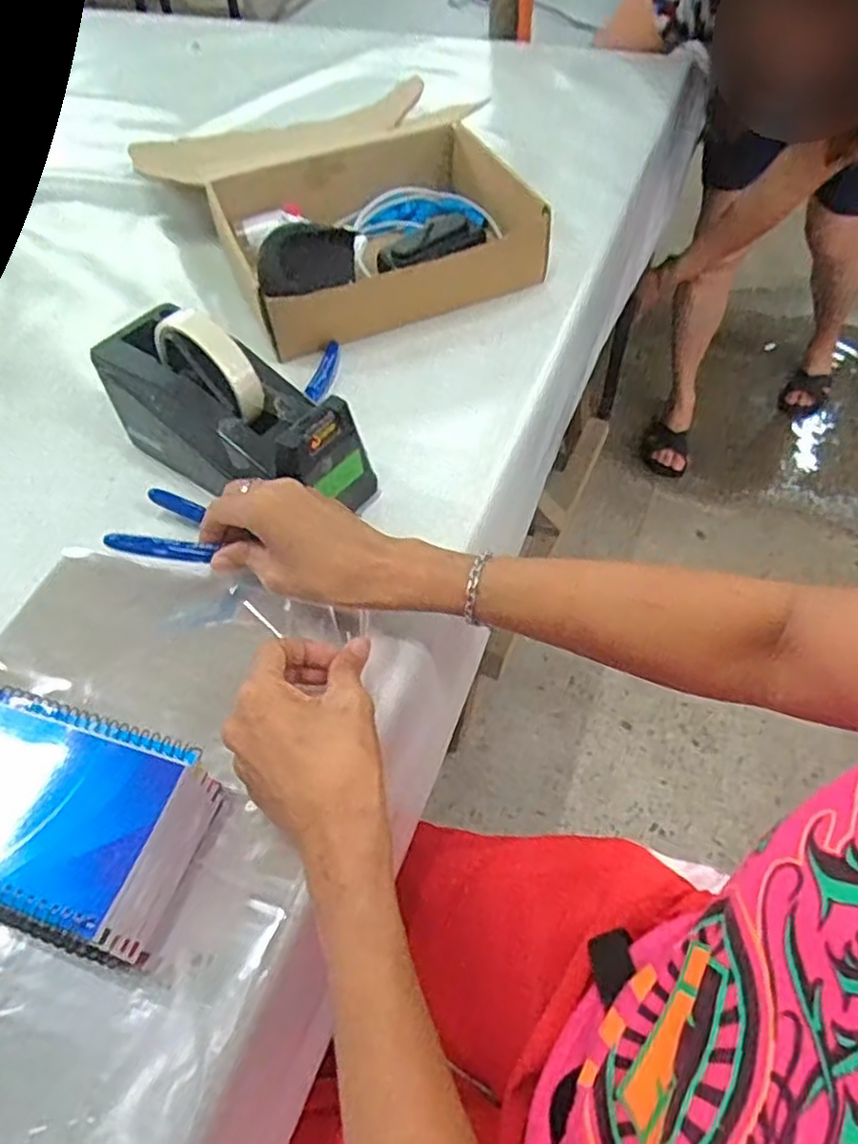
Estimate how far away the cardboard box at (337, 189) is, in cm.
70.1
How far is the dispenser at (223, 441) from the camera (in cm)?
52.0
